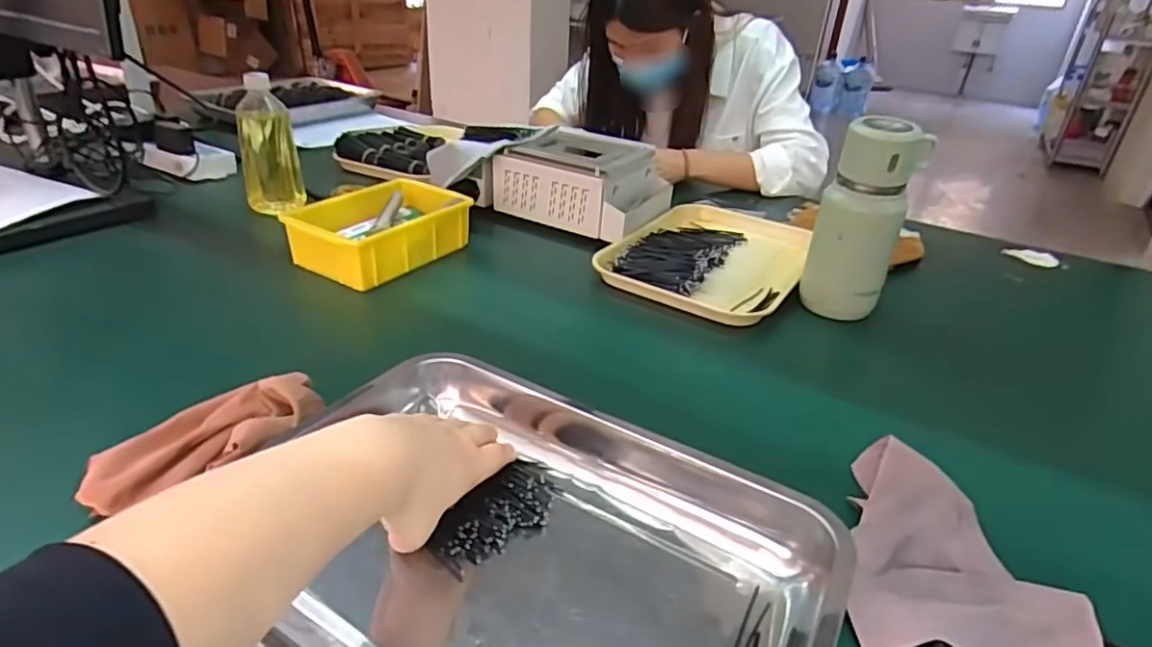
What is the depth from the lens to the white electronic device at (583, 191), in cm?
90.2
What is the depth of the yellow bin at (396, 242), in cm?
78.2
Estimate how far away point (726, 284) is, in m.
0.812
